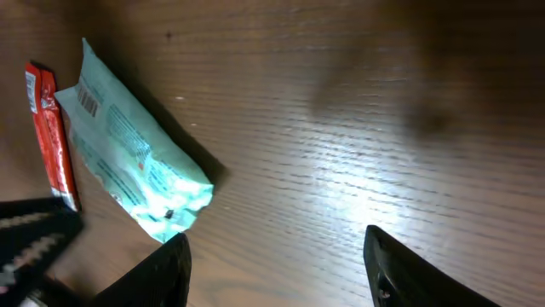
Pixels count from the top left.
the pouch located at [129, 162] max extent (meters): 0.125
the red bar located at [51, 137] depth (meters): 0.246
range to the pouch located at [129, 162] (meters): 0.179
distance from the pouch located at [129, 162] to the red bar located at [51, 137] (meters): 0.126
